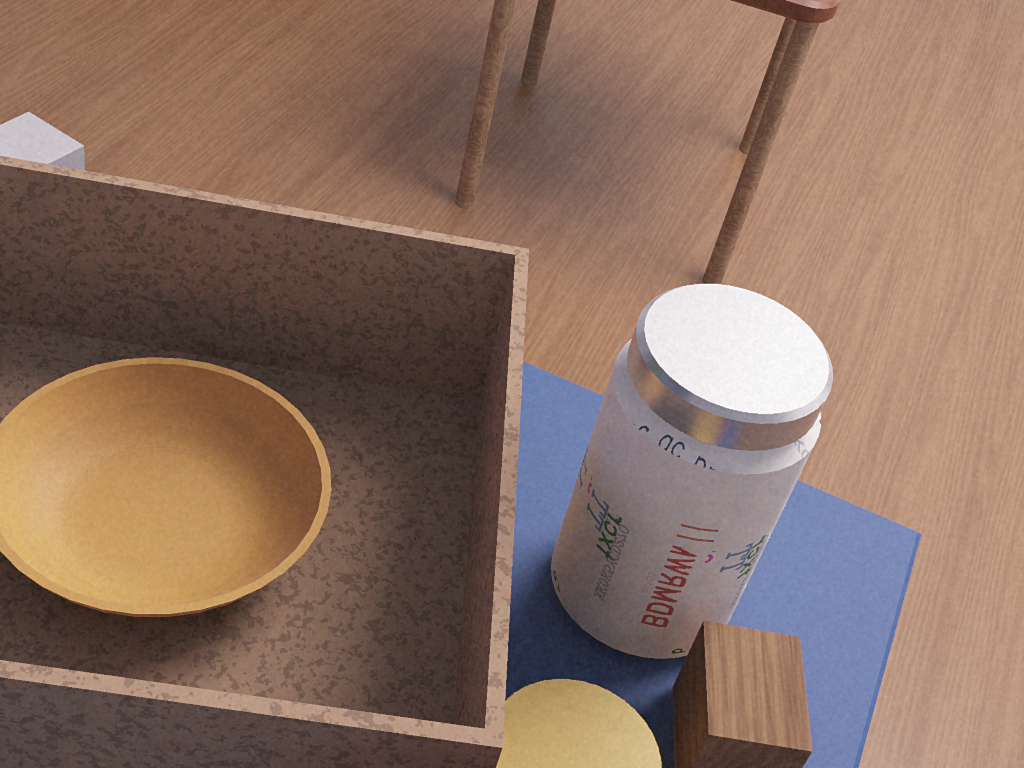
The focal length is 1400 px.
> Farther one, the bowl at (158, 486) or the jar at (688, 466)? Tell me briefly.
The bowl, I'd say.
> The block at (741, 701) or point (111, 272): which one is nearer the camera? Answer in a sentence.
Pretty sure it's the block at (741, 701).
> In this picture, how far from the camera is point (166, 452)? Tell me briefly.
Looks like 48.1cm.
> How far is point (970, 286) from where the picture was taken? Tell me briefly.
Roughly 215.2cm from the viewpoint.
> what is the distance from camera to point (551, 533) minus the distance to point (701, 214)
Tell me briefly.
Something like -165.9cm.
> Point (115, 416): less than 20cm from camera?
no
